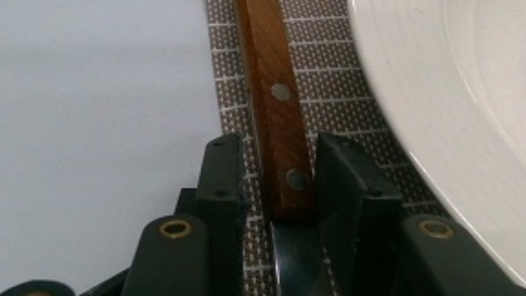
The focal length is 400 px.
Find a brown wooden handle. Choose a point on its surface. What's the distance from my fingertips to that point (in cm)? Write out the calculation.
Where the fingertips would meet: at (274, 171), depth ≈ 11.2 cm
Brown wooden handle: at (273, 99), depth ≈ 10.2 cm
Forward = object depth - fingertip depth = 10.2 - 11.2 = -1.0 cm
Right of the fingertips ≈ -0.1 cm
Down from the fingertips ≈ -1.9 cm
Distance = sqrt(forward^2 + right^2 + down^2) = sqrt((-1.0)^2 + (-0.1)^2 + (-1.9)^2) = 2.1 cm
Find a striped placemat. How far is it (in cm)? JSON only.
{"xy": [327, 74], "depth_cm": 13.5}
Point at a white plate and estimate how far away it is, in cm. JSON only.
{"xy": [512, 83], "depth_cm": 12.7}
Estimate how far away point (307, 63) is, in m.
0.137
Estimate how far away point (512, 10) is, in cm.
13.9
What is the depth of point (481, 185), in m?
0.080
